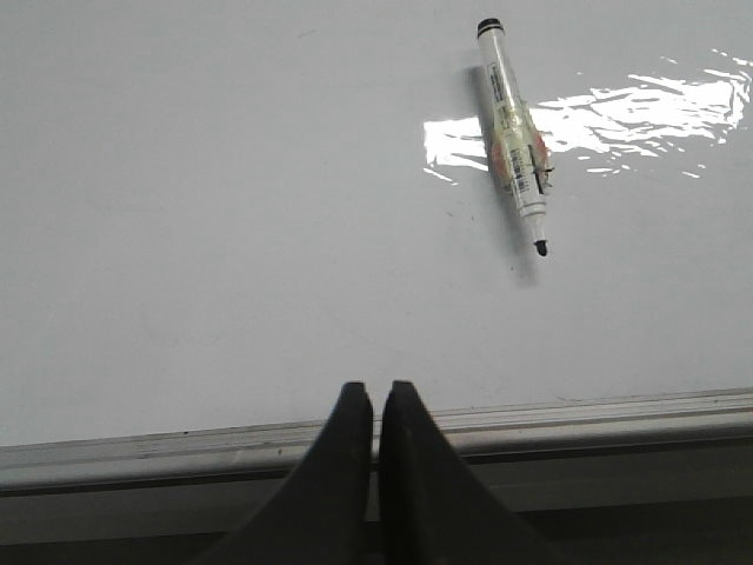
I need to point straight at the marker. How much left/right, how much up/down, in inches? right 3.0; up 0.6
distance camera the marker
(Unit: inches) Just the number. 11.8
